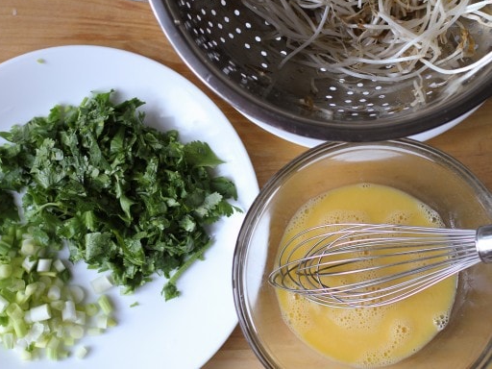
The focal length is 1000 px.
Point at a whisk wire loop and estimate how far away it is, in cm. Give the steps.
Position in the image: (371, 262)
Opposite edges: (271, 274), (477, 253)
Size in the image = sqrt((477 - 271)^2 + (274 - 253)^2) = 207 px
Real size ≈ 14.8 cm
Distance = focal length * real size / size in the image = 1000 * 14.8 / 207 = 71.5 cm
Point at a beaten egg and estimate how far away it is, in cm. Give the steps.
Position in the image: (367, 322)
Opposite edges: (359, 184), (373, 366)
Size in the image = sqrt((373 - 359)^2 + (366 - 184)^2) = 183 px
Real size ≈ 13.2 cm
Distance = focal length * real size / size in the image = 1000 * 13.2 / 183 = 72.1 cm
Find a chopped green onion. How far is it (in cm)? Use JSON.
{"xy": [15, 292], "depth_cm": 76.5}
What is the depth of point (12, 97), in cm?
75.9
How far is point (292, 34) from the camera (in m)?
0.668
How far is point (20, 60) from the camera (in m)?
0.747
